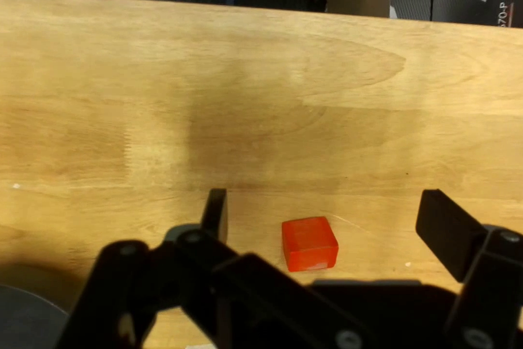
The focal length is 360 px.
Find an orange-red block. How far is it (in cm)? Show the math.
Pixel: (309, 243)
Endpoints: (282, 247), (336, 241)
Size in pixels = √((336 − 282)² + (247 − 241)²) = 54 px
Real size ≈ 4.3 cm
Distance = focal length × real size ÷ size in pixels = 360 × 4.3 ÷ 54 = 28.7 cm
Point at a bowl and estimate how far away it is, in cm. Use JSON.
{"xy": [2, 314], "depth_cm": 30.2}
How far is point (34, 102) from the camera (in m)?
0.28
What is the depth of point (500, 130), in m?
0.32
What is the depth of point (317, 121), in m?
0.30
